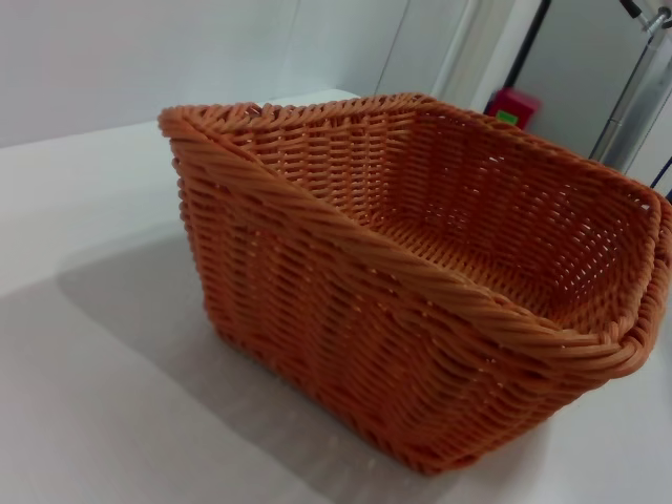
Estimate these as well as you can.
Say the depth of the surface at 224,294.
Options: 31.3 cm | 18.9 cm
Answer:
31.3 cm
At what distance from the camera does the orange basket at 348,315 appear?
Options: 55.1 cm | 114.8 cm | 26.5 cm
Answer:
26.5 cm
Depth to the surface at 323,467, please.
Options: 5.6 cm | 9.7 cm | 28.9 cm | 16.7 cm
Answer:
28.9 cm
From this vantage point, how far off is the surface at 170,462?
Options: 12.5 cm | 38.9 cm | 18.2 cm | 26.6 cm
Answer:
26.6 cm
